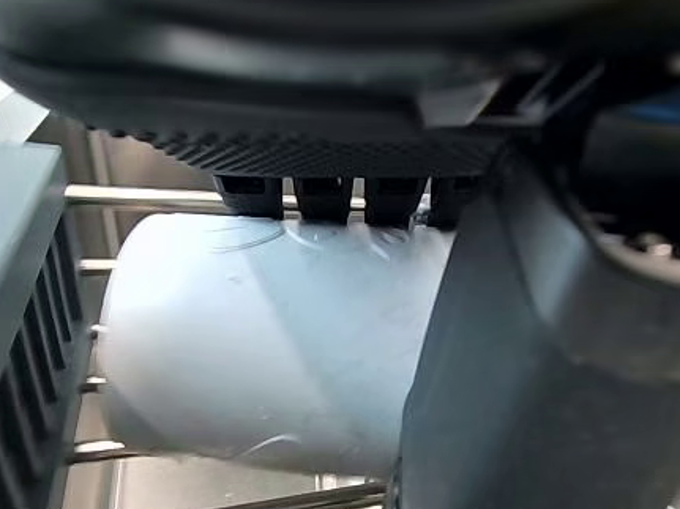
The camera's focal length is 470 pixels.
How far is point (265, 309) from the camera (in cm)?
9.4
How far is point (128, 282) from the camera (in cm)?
9.4
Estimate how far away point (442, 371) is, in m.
0.072
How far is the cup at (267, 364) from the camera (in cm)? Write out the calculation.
Actual span ≈ 5.0 cm
Opposite edges: (258, 467), (281, 231)
Span in the image = √((281 - 258)² + (467 - 231)²) = 237 px
Distance = focal length · actual span / span in the image = 470 · 5.0 / 237 = 9.9 cm
